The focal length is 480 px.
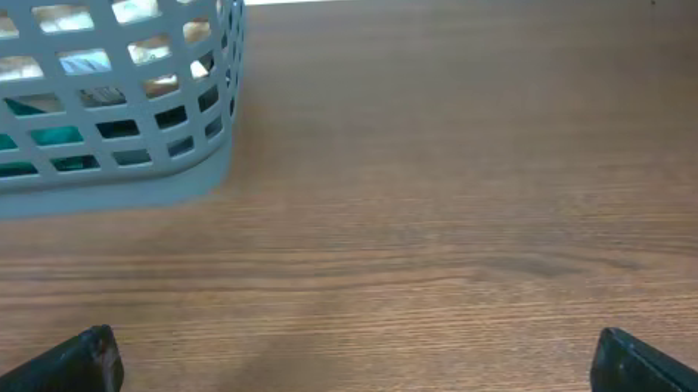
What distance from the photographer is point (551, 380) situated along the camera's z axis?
0.774 ft

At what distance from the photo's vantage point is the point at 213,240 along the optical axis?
12.18 inches

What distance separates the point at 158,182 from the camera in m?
0.311

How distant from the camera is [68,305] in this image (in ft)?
0.913

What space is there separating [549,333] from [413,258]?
0.278 feet

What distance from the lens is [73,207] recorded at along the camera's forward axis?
324mm

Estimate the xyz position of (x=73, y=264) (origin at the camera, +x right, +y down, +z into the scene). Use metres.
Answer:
(-0.171, 0.042, 0.300)

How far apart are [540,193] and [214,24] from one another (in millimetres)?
235

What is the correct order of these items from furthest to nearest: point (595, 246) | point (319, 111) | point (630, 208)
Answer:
1. point (319, 111)
2. point (630, 208)
3. point (595, 246)

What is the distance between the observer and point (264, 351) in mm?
254

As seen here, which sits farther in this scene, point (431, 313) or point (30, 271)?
point (30, 271)

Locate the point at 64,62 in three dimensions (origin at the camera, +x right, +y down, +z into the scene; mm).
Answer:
(-139, -66, 233)

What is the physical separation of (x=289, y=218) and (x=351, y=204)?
4.3 centimetres

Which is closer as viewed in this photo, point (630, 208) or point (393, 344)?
point (393, 344)

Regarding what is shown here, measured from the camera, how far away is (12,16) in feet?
0.687

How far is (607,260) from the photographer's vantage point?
285 millimetres

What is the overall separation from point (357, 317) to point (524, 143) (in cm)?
19.7

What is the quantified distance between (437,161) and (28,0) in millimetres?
261

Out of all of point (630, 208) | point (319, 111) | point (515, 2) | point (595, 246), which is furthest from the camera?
point (515, 2)

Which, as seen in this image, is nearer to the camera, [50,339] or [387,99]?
[50,339]

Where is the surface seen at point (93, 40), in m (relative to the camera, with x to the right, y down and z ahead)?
(-0.121, -0.074, 0.224)

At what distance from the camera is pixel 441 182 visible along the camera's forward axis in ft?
1.113

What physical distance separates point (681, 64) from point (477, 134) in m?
0.237
